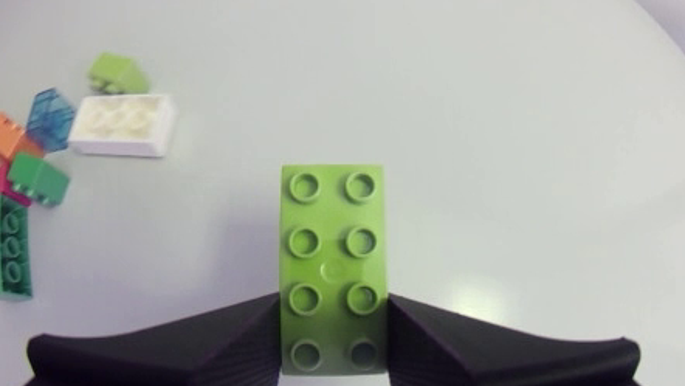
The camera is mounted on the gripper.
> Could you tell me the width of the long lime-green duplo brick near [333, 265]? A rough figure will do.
roughly 3cm
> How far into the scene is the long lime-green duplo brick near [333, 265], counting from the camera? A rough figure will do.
roughly 10cm
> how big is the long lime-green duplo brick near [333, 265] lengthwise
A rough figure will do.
roughly 6cm
